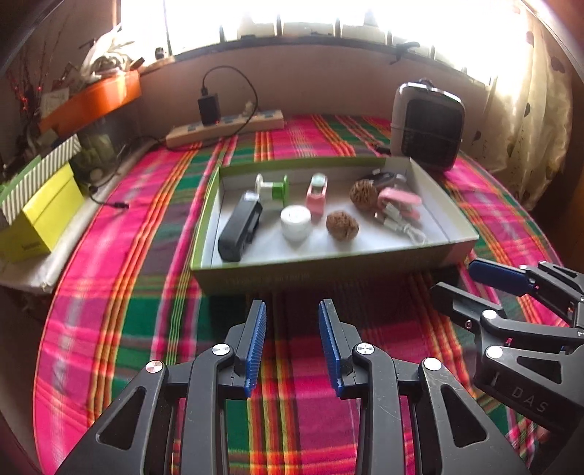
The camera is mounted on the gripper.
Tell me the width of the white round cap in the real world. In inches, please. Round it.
Measured across, the white round cap comes to 1 inch.

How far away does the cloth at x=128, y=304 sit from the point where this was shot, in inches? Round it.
In this image, the depth of the cloth at x=128, y=304 is roughly 6 inches.

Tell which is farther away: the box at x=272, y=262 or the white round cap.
Of the box at x=272, y=262 and the white round cap, the one farther from the camera is the white round cap.

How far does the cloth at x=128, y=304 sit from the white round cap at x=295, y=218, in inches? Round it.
The straight-line distance between the white round cap at x=295, y=218 and the cloth at x=128, y=304 is 7 inches.

